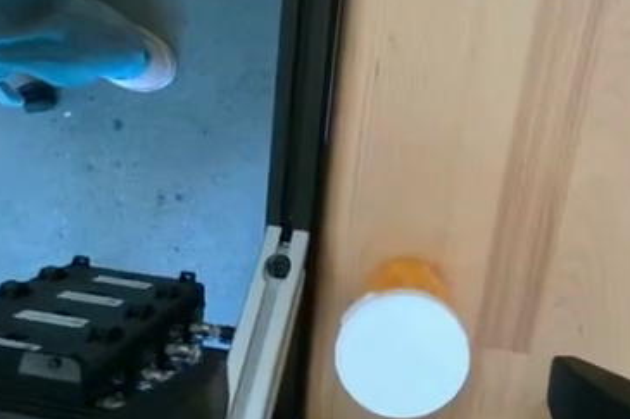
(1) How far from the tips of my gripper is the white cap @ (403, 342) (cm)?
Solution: 7.5 centimetres
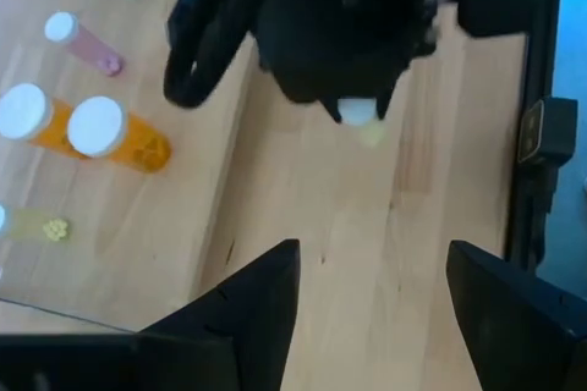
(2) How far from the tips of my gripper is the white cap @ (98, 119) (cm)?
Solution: 26.9 centimetres
